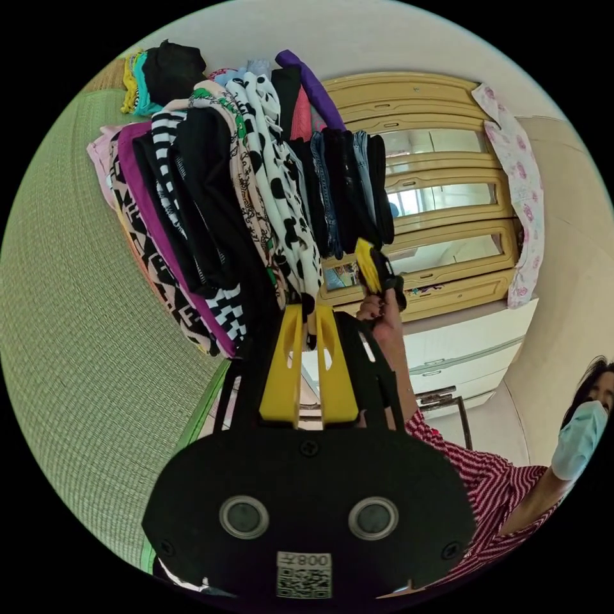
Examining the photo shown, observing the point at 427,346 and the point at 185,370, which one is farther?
the point at 427,346

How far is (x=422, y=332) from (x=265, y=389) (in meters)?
1.899

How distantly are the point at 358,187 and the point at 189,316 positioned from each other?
0.706 meters

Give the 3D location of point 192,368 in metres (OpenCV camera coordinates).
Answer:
(-0.318, 0.152, 0.407)

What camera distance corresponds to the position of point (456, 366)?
1.656 metres

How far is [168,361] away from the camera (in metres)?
0.342

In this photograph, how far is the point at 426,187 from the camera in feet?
3.199

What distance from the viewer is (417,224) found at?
3.810ft

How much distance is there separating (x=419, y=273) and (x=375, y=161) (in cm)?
101.6

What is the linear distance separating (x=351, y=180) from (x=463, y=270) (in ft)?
4.244

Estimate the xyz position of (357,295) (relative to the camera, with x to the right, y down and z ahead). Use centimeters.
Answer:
(40.1, -13.5, 148.8)

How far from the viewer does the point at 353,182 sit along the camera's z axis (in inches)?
22.40

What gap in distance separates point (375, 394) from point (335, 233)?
0.766 m

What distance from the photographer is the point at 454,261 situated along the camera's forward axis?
3.912 feet

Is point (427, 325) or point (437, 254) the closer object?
point (437, 254)

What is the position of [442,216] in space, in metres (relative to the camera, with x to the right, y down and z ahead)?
(1.060, -0.761, 1.078)

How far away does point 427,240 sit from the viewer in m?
1.195

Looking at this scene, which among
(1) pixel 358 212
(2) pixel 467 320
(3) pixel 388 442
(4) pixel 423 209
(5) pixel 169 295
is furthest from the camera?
(2) pixel 467 320

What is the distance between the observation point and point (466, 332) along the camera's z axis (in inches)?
56.24

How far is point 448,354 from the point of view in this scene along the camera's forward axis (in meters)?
1.620

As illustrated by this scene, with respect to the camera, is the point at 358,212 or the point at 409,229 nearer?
the point at 358,212

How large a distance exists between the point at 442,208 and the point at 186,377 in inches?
72.23

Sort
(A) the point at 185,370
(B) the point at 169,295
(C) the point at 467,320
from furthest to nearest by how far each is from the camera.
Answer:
(C) the point at 467,320
(A) the point at 185,370
(B) the point at 169,295
